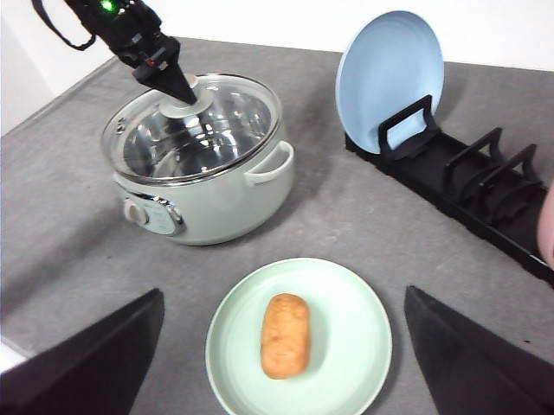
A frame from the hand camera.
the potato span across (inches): 1.9
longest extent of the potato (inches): 3.4
